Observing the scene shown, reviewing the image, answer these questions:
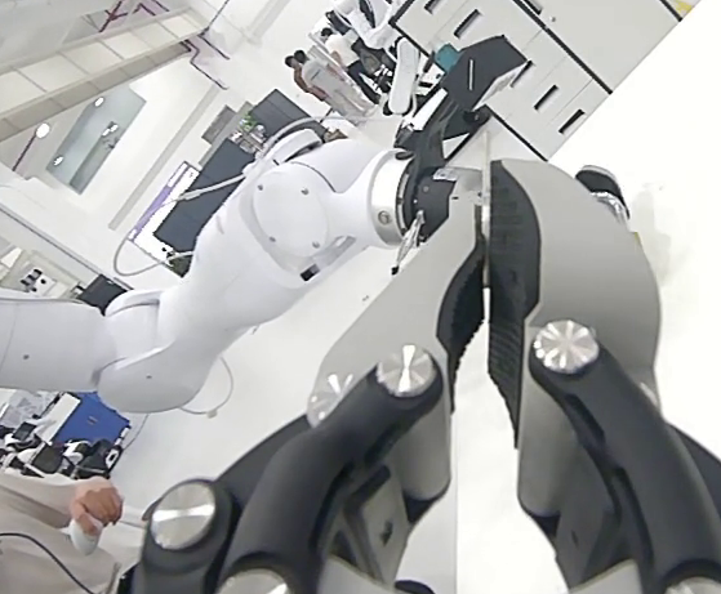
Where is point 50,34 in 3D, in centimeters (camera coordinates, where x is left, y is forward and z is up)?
(293.7, 590.8, 249.9)

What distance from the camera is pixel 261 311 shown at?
1.857ft

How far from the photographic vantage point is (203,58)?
6.05m

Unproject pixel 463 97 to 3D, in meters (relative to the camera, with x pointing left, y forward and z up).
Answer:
(-0.069, 0.385, 0.131)

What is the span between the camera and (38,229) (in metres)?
5.13

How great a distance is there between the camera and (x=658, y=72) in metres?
0.56

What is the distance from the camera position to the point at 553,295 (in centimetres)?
9.1

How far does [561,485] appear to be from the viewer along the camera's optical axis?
0.09 metres

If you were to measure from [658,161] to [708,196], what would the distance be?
9.6 centimetres

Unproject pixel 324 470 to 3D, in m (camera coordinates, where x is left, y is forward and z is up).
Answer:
(0.004, 0.079, -0.021)

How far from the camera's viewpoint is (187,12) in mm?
6238

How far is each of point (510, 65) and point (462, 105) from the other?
5.0cm

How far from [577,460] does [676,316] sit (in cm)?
32.7

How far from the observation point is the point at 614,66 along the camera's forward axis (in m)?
2.03

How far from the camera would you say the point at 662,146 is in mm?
483
